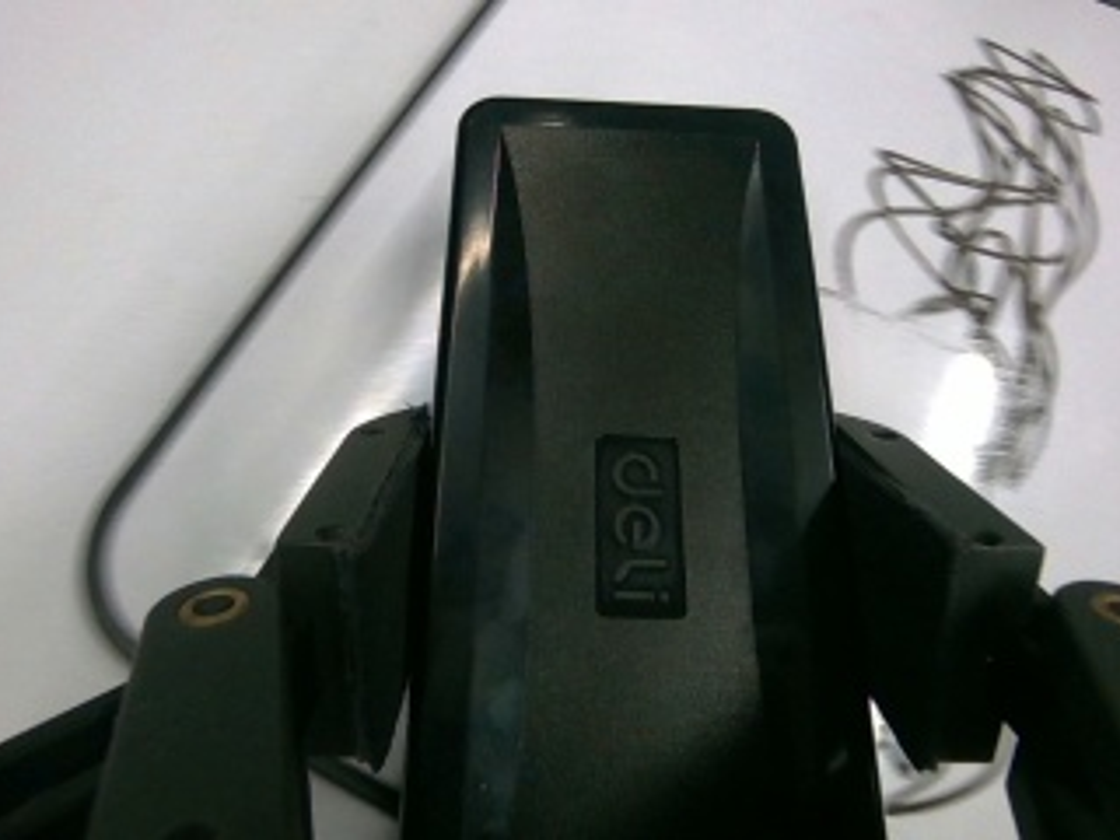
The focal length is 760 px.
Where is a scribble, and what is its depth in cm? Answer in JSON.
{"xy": [992, 229], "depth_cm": 14.1}
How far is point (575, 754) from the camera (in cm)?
7.0
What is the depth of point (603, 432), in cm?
8.3
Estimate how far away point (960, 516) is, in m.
0.069
